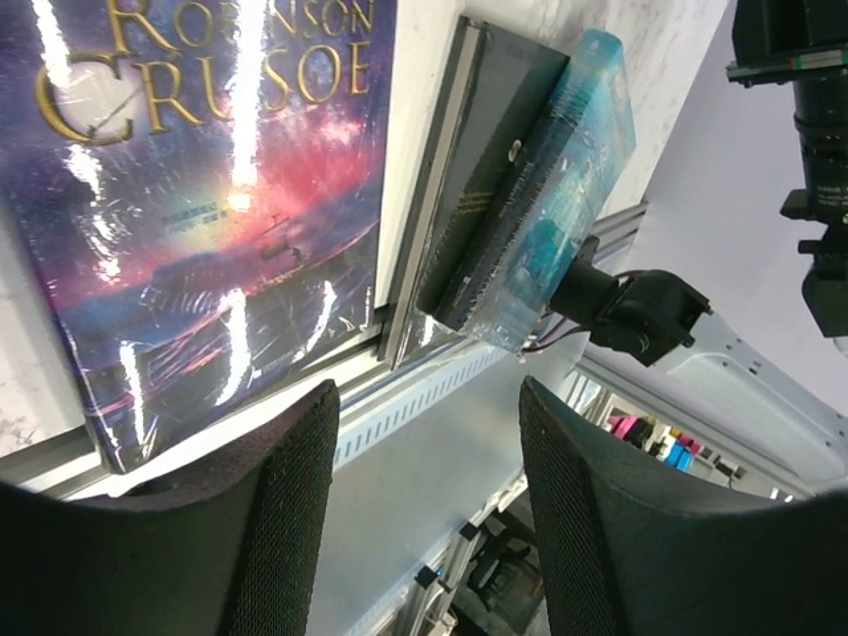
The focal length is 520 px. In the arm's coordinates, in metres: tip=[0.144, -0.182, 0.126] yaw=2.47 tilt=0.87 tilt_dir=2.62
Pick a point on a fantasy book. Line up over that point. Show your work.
Fantasy book: at (192, 158)
Spot straight below the gripper: (221, 250)
Error right in the image ≈ 0.000 m
Error up in the image ≈ 0.038 m
Image right, in the arm's axes = (cos(yaw), sin(yaw)) = (cos(2.47), sin(2.47)) = (-0.783, 0.622)
Image up, in the arm's axes = (-sin(yaw), cos(yaw)) = (-0.622, -0.783)
Move = error right * image right + error up * image up = 0.000 * (-0.783, 0.622) + 0.038 * (-0.622, -0.783) = (-0.024, -0.030) m
Target = tip + move = (0.144, -0.182) + (-0.024, -0.030) = (0.120, -0.212) m
Distance to move = sqrt((-0.024)^2 + (-0.030)^2) = 0.038 m
Lined up to begin with (within 0.02 m)? 0.038 >= 0.02, so no
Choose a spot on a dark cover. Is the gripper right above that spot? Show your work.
Dark cover: at (517, 72)
Spot straight below the gripper: (221, 250)
Error right in the image ≈ 0.207 m
Error up in the image ≈ 0.011 m
Image right, in the arm's axes = (cos(yaw), sin(yaw)) = (cos(2.47), sin(2.47)) = (-0.783, 0.622)
Image up, in the arm's axes = (-sin(yaw), cos(yaw)) = (-0.622, -0.783)
Move = error right * image right + error up * image up = 0.207 * (-0.783, 0.622) + 0.011 * (-0.622, -0.783) = (-0.169, 0.120) m
Target = tip + move = (0.144, -0.182) + (-0.169, 0.120) = (-0.025, -0.062) m
Distance to move = sqrt((-0.169)^2 + 0.120^2) = 0.207 m
Lined up (within 0.02 m)? 0.207 >= 0.02, so no
